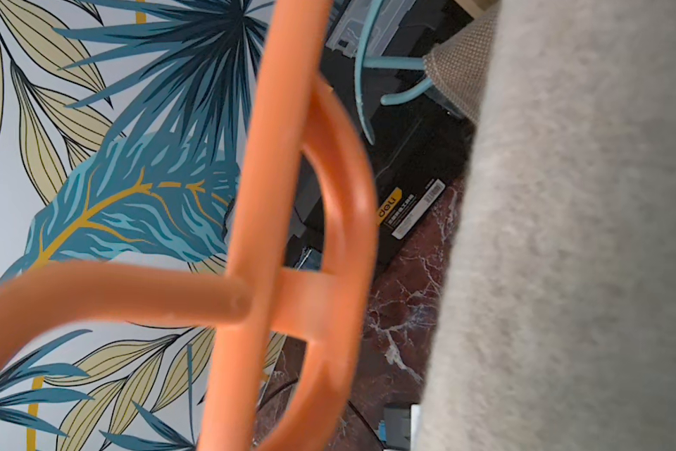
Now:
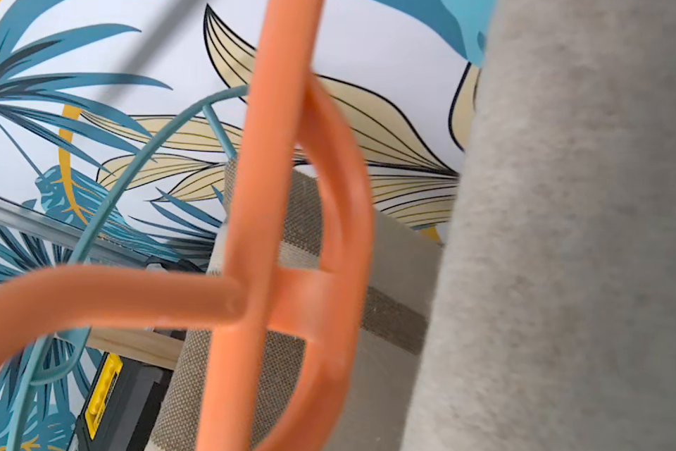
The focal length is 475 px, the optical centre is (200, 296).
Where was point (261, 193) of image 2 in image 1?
moved
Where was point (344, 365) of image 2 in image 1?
moved
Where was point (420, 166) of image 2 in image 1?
out of view
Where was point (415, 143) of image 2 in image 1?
out of view
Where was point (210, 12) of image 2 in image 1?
out of view
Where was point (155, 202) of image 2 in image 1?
out of view
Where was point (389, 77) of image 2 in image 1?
out of view
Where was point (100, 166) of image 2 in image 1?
out of view
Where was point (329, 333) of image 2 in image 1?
moved
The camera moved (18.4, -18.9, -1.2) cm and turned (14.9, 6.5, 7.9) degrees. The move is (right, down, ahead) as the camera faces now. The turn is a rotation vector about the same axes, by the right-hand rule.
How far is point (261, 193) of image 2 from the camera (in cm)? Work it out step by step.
In image 1: it moved, so can't triangulate
Depth by eye ≈ 6.7 cm
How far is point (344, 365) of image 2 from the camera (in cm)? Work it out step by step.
In image 1: it moved, so can't triangulate
Depth by eye ≈ 8.1 cm
